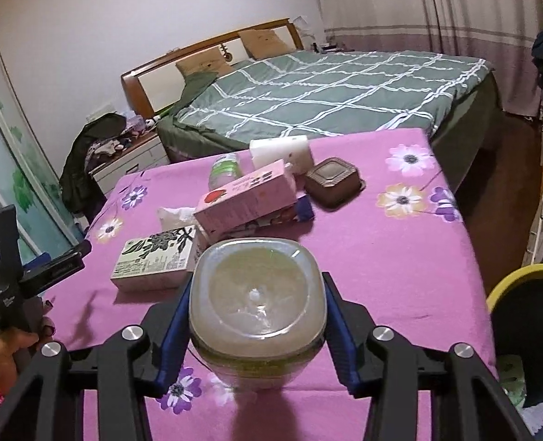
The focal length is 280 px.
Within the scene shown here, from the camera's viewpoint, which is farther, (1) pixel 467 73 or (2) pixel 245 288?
(1) pixel 467 73

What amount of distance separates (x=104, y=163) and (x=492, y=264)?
2384 mm

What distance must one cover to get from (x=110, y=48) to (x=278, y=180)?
2356mm

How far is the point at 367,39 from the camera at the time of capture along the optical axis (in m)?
2.587

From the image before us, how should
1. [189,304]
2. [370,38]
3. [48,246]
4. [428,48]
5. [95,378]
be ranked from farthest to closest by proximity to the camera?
1. [370,38]
2. [428,48]
3. [48,246]
4. [189,304]
5. [95,378]

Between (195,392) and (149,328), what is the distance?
174mm

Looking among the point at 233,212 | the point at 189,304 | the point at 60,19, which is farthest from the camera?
the point at 60,19

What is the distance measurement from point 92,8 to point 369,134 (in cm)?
246.4

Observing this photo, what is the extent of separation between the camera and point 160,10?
180.5 centimetres

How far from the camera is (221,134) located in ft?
4.212

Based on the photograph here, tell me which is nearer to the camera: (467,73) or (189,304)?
(189,304)

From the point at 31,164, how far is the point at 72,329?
162.0cm

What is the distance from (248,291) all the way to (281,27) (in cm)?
317.3

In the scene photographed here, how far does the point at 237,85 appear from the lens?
1963 mm

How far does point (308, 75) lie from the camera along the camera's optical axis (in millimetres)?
1809

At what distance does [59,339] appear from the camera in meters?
0.278

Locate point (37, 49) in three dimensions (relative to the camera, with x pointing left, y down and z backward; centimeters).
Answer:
(182.0, -133.4, -132.0)

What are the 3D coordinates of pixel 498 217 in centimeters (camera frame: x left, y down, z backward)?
(-121.4, 0.2, -115.3)

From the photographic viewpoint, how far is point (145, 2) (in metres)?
1.697

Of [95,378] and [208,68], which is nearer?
[95,378]

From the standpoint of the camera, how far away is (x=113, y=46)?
5.654 ft

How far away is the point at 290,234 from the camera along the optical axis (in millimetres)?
333

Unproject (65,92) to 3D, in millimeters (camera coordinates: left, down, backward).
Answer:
(1630, -1006, -1633)
